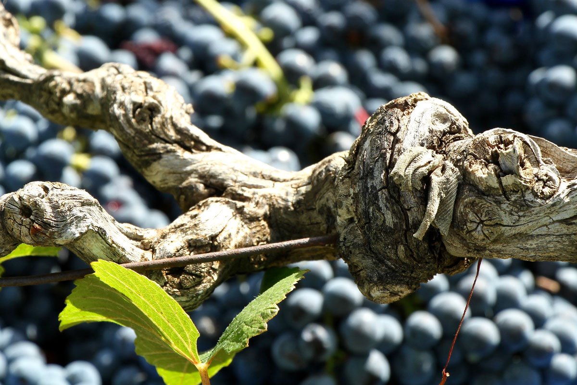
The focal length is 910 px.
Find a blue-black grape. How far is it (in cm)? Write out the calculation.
Position in the image: (361, 330)
Endpoints: (353, 352), (369, 309)
Size in the image = √((369 − 353)² + (352 − 309)²) = 46 px
True size ≈ 1.7 cm
Depth = focal length × true size / size in the image = 910 × 1.7 / 46 = 33.6 cm
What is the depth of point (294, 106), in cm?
37.2
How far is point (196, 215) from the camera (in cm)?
21.2
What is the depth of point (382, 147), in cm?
19.9
